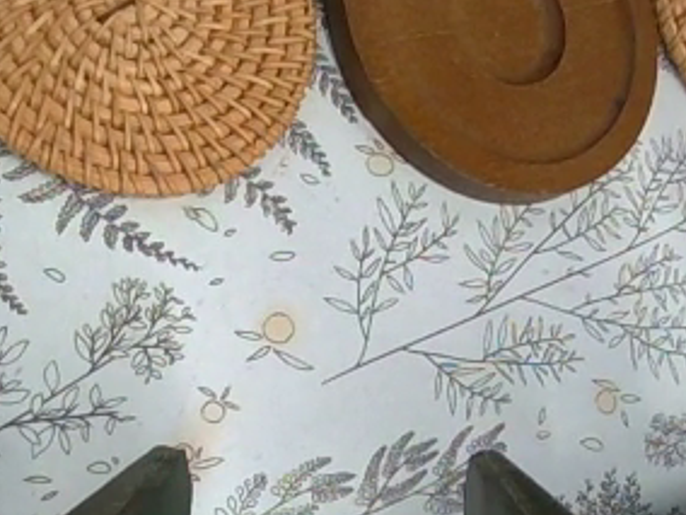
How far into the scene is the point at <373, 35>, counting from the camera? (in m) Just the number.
0.260
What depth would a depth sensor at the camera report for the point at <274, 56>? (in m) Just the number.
0.250
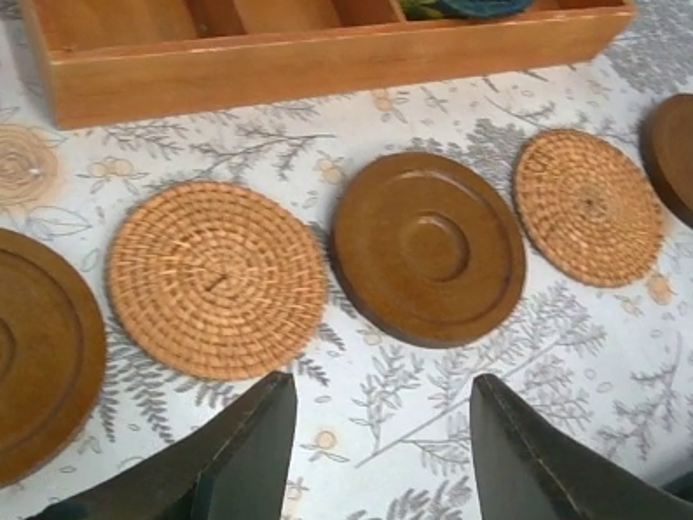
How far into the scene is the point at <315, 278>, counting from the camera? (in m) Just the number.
0.331
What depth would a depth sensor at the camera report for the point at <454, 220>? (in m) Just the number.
0.367
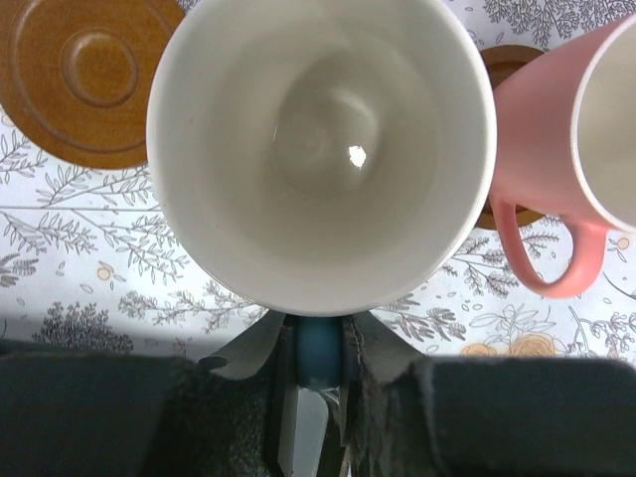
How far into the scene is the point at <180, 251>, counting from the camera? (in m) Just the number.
0.238
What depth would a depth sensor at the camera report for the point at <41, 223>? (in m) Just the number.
0.227
